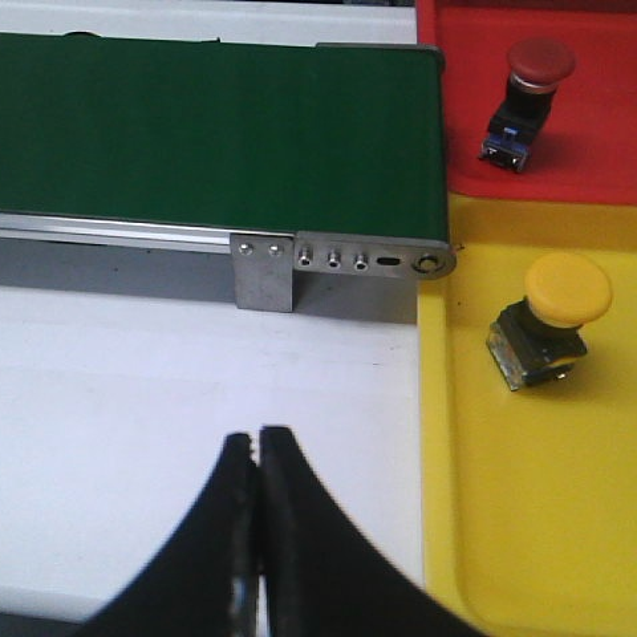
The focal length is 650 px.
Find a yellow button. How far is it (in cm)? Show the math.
Position in the image: (560, 312)
Endpoints: (567, 251), (567, 328)
Size in the image = 328 - 251 = 77 px
Physical size: about 3.7 cm
Depth = focal length * physical size / size in the image = 650 * 3.7 / 77 = 31.2 cm
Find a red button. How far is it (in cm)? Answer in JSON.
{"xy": [530, 76], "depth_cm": 37.9}
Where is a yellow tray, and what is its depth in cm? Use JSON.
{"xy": [535, 504], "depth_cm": 31.8}
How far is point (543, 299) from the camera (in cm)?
29.5
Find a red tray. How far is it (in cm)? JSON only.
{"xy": [628, 133], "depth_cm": 45.3}
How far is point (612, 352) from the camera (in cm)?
36.1
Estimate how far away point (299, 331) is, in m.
0.38
